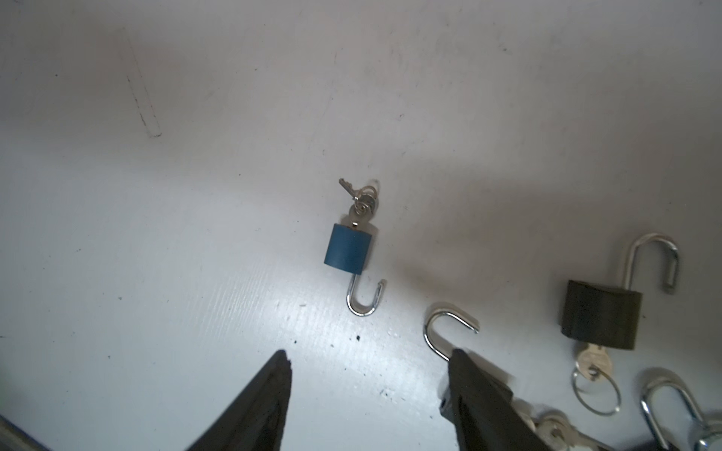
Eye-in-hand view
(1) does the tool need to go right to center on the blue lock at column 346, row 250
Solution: No
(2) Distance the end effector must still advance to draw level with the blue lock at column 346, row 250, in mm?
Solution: 68 mm
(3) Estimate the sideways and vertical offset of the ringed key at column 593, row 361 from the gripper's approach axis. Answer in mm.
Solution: 124 mm to the right, then 40 mm down
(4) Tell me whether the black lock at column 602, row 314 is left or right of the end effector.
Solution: Right
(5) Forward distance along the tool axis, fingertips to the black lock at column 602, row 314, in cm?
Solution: 3.3 cm
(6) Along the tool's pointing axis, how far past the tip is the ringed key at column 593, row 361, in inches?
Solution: 1.1 in
